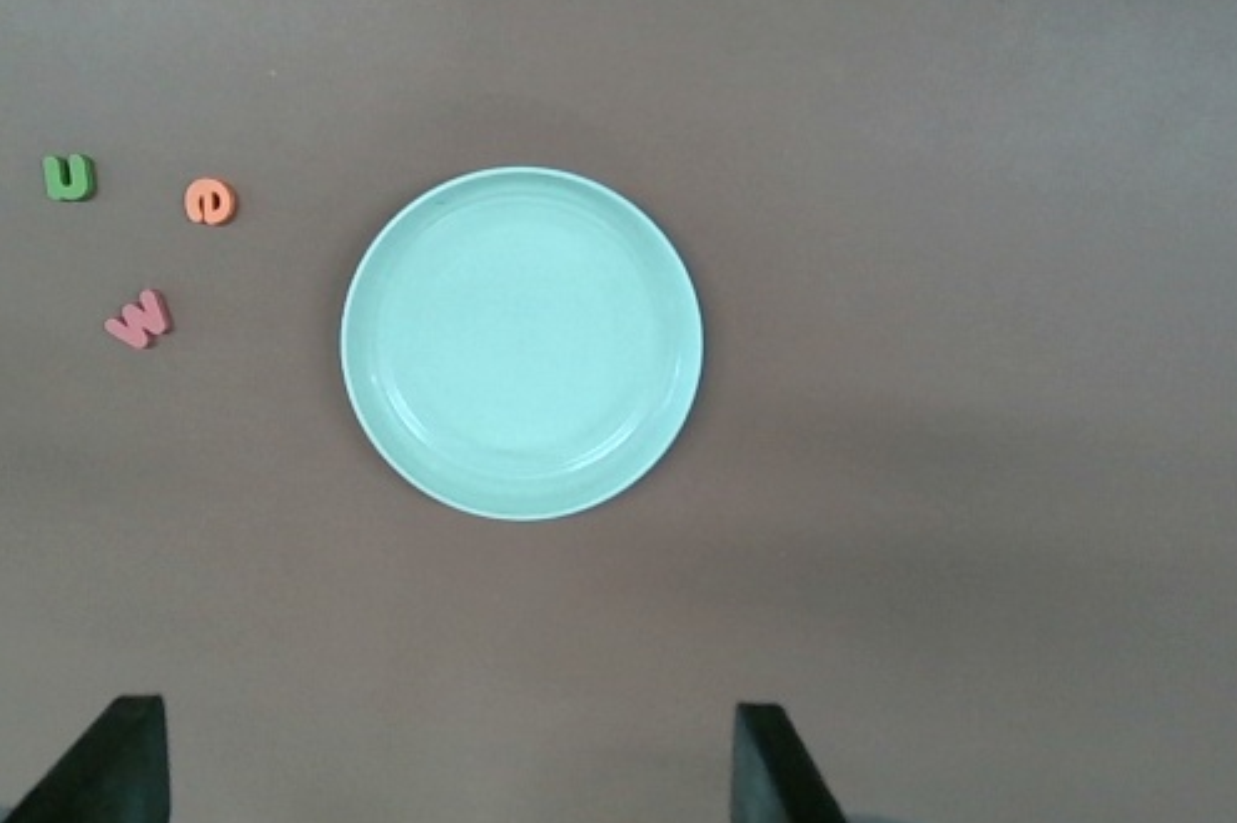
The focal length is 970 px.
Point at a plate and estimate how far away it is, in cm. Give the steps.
Pixel: (519, 332)
Opposite edges: (395, 217), (648, 469)
Apparent size = √((648 − 395)² + (469 − 217)²) = 357 px
Actual size ≈ 20.0 cm
Depth = focal length × actual size / apparent size = 970 × 20.0 / 357 = 54.3 cm
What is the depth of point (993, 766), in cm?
61.0
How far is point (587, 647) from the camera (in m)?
0.599
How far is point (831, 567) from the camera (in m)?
0.583
